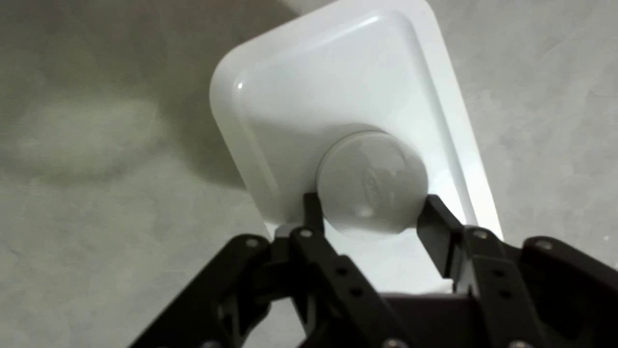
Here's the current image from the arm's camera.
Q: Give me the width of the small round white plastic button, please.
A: 0.051 m
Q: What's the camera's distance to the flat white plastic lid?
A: 0.153 m
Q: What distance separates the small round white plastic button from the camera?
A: 0.159 m
